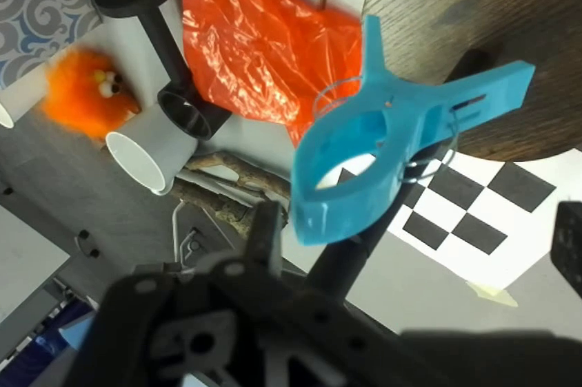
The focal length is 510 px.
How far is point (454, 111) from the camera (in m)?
0.19
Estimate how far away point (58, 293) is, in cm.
488.1
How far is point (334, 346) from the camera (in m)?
0.08
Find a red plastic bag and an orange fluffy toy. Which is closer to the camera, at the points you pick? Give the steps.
Red plastic bag: pixel (270, 49), depth ≈ 40.7 cm
Orange fluffy toy: pixel (89, 102), depth ≈ 60.4 cm
Comparison: 40.7 < 60.4
Closer to the camera: red plastic bag
